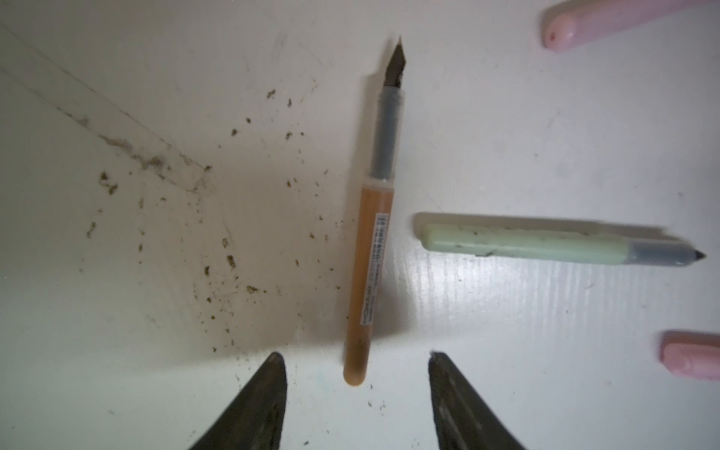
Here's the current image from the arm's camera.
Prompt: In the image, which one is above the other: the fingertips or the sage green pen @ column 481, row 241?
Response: The sage green pen @ column 481, row 241

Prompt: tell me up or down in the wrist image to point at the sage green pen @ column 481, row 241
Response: Up

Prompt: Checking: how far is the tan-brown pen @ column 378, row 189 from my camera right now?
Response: Roughly 88 mm

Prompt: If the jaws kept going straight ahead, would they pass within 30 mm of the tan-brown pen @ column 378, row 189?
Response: No

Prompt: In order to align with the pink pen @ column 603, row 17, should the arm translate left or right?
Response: Right

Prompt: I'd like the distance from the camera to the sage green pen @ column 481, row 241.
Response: Roughly 94 mm

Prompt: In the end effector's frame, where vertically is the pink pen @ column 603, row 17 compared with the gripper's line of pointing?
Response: Up 107 mm

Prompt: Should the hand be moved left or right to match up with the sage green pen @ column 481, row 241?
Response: Right

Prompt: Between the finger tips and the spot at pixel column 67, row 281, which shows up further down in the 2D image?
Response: The finger tips

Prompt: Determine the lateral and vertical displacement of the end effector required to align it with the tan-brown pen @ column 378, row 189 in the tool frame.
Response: Right 8 mm / up 58 mm

